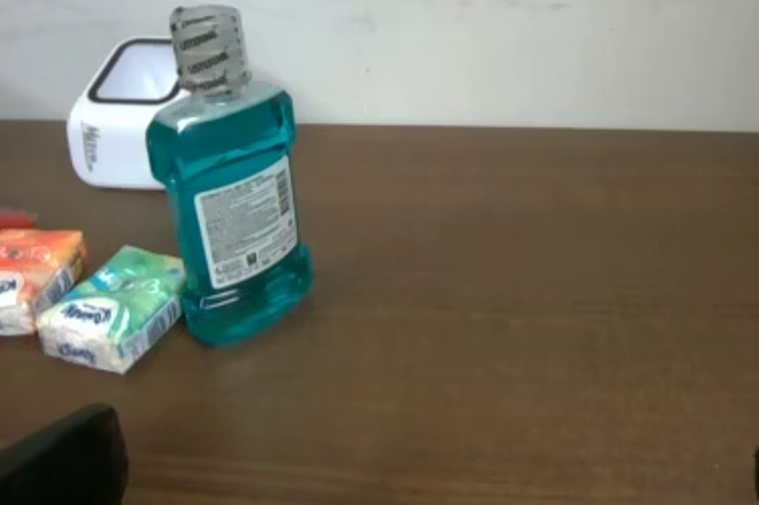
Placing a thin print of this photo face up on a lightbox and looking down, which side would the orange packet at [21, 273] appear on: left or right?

left

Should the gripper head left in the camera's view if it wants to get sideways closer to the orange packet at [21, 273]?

yes

